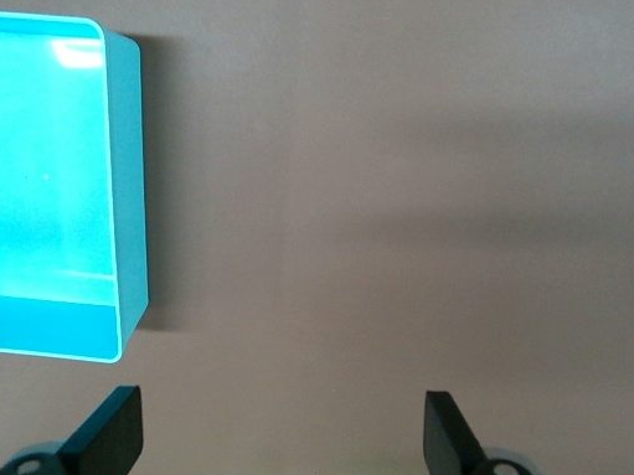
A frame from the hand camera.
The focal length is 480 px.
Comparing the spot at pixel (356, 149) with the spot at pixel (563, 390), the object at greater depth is the spot at pixel (563, 390).
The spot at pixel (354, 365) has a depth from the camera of 58.0 cm.
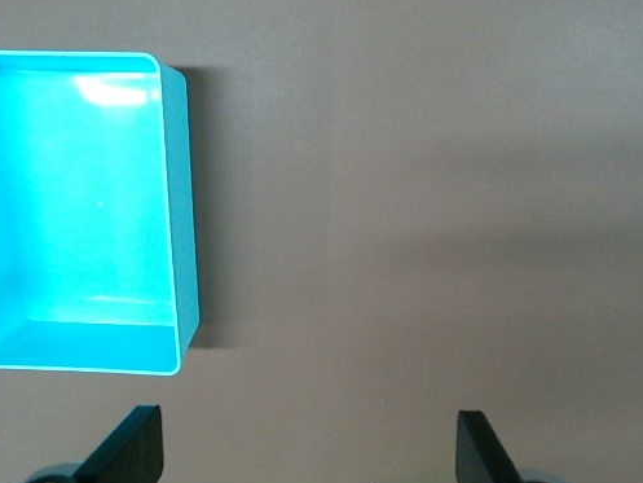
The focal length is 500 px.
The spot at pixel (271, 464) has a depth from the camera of 66.2 cm.
